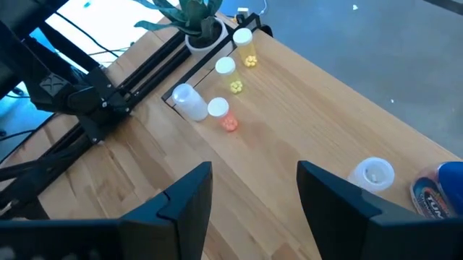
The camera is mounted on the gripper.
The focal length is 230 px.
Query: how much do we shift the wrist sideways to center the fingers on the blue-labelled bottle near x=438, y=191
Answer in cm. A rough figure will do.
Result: right by 17 centimeters
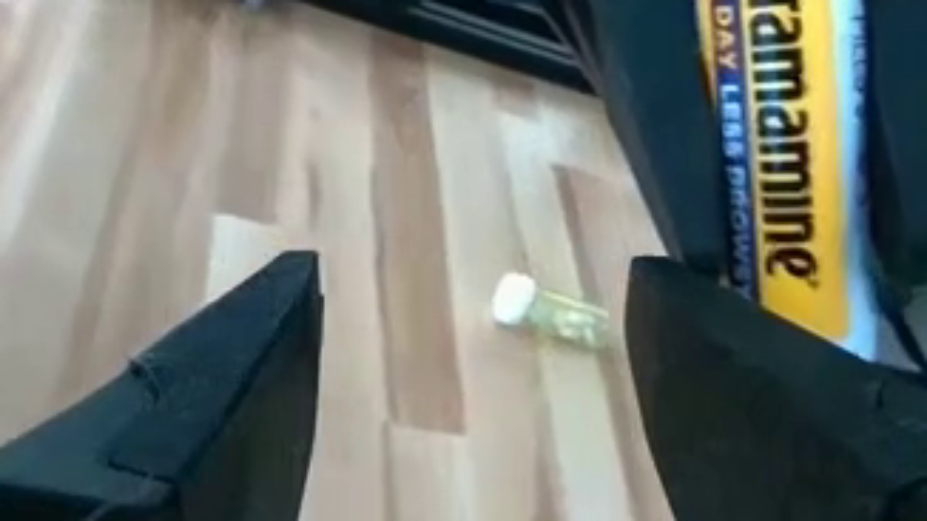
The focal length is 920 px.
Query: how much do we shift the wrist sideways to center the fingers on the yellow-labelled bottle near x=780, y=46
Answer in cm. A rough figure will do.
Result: right by 3 centimeters
